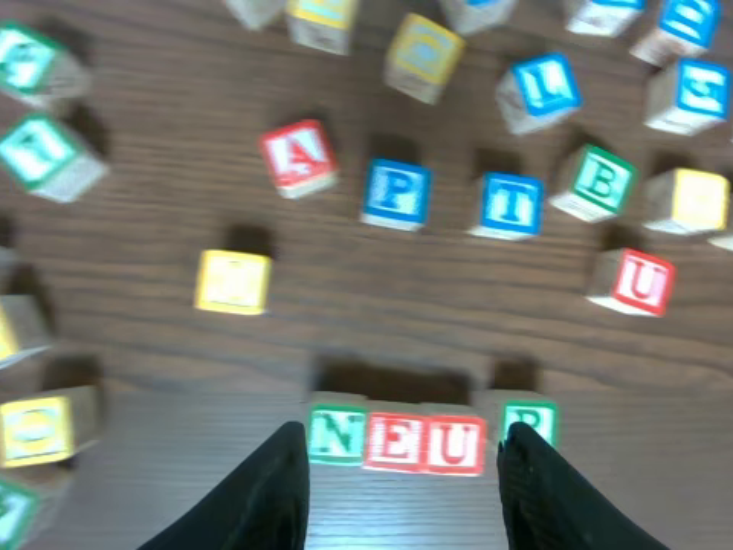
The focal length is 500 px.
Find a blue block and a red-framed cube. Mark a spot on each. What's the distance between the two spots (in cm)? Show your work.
Blue block: pixel (399, 182), depth ≈ 25.7 cm
Red-framed cube: pixel (297, 150), depth ≈ 25.2 cm
Gap in the image plane ≈ 5.4 cm
Depth gap = 25.7 - 25.2 = 0.5 cm
Total distance = sqrt(gap in the image plane^2 + depth gap^2) = sqrt(5.4^2 + 0.5^2) = 5.4 cm
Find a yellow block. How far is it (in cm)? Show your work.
Position in the image: (232, 283)
Edges: (198, 278), (266, 287)
Size in pixels = sqrt((266 - 198)^2 + (287 - 278)^2) = 69 px
True size ≈ 3.3 cm
Distance from the camera = focal length * true size / size in pixels = 500 * 3.3 / 69 = 23.9 cm
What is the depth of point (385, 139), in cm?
28.8
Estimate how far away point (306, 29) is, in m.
0.267
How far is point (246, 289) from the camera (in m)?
0.246
